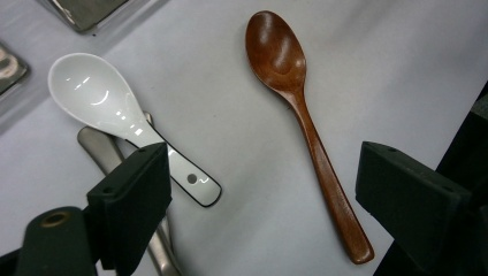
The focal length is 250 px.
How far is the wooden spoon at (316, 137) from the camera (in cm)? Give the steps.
True span ≈ 17.7 cm
Opposite edges: (255, 15), (373, 251)
Span in the image = √((373 − 255)² + (251 − 15)²) = 264 px
Distance from the camera = focal length × true span ÷ span in the image = 250 × 17.7 ÷ 264 = 16.8 cm
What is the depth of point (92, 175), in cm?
16.2
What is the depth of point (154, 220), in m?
0.08
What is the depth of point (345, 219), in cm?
15.5
